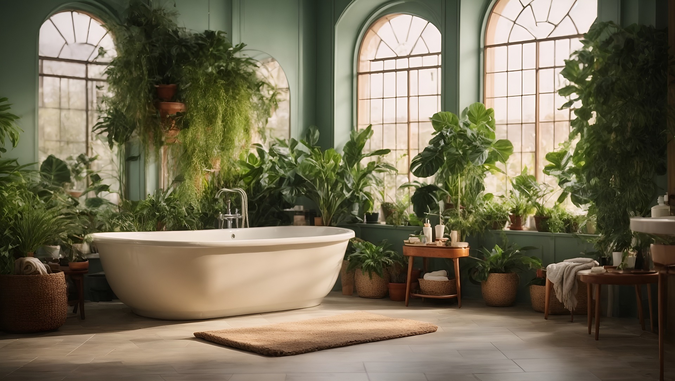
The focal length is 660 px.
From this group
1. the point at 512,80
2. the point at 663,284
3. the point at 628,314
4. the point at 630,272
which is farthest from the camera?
the point at 512,80

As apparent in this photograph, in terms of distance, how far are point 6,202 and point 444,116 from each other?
3.55 metres

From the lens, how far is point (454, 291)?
221 inches

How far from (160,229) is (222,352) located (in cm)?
205

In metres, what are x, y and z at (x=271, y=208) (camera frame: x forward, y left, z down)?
(6.41, 0.64, 0.18)

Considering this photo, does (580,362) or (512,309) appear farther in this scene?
(512,309)

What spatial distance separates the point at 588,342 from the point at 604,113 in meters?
1.62

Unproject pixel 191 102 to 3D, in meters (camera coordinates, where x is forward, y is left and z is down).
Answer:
(5.55, 1.22, -0.74)

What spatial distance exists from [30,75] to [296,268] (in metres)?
2.60

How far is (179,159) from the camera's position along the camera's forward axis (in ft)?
18.7

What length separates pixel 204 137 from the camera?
566 cm

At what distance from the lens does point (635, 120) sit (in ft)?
14.9

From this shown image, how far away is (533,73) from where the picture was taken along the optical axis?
609 cm

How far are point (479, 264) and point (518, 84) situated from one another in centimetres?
177

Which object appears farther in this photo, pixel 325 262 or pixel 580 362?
pixel 325 262

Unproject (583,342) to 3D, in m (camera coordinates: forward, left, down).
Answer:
(4.17, -1.54, 0.95)

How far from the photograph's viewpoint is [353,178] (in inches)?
247

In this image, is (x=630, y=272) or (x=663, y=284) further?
(x=630, y=272)

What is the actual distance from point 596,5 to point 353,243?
2.96 meters

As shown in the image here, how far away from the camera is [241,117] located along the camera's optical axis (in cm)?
579

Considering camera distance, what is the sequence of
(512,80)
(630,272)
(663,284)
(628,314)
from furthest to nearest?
(512,80), (628,314), (630,272), (663,284)

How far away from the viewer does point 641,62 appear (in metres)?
4.53

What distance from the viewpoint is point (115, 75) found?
540cm
